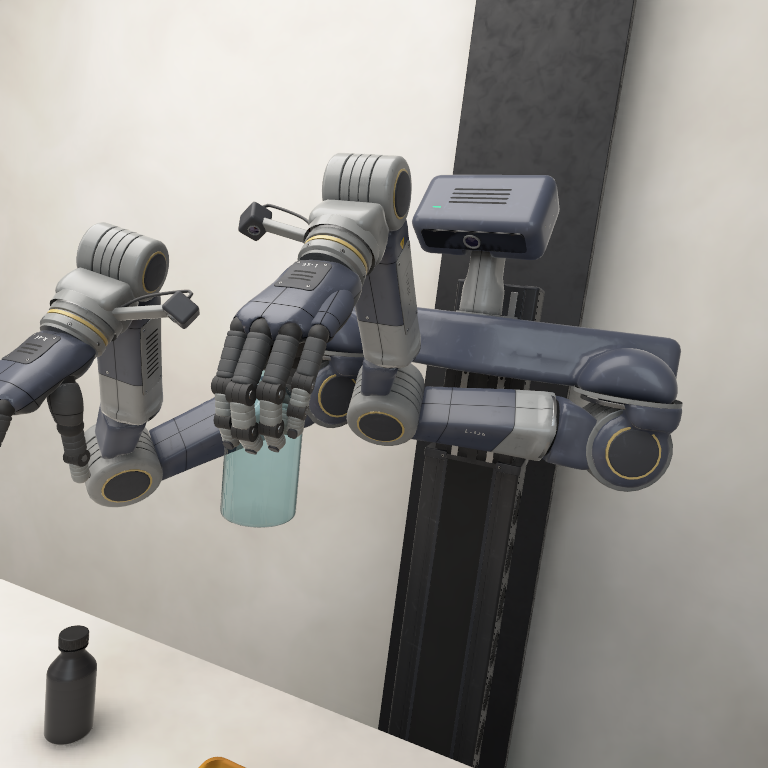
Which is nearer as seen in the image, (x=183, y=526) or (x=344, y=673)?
(x=344, y=673)

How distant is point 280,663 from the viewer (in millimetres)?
1596

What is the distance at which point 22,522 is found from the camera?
1.92 m

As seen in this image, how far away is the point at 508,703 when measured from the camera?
1.26 meters

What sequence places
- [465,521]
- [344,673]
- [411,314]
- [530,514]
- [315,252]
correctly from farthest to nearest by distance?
[344,673]
[530,514]
[465,521]
[411,314]
[315,252]

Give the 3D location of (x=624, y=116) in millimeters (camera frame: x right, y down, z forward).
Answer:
(492, -548, 1178)

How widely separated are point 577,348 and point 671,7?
0.84 meters

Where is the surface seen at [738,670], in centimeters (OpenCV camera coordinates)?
(73.1, 59.1, 118.7)

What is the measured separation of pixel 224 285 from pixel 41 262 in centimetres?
68.8

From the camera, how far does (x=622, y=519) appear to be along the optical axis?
1.24 metres

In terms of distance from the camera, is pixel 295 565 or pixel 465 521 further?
pixel 295 565

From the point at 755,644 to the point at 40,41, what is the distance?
243.0 centimetres

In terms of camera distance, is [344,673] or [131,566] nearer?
[344,673]

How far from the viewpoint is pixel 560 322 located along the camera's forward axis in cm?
115.1

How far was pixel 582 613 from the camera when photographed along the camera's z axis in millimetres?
1291

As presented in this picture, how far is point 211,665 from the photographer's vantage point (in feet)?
2.61

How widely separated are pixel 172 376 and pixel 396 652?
958mm

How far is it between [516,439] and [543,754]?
1.05m

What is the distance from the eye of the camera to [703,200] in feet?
3.74

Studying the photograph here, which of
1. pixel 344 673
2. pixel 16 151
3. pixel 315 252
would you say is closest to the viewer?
pixel 315 252

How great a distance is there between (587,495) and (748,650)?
432mm

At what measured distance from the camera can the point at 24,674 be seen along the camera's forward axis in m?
0.73

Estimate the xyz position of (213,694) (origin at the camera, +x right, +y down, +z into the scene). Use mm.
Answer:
(-219, 399, 739)
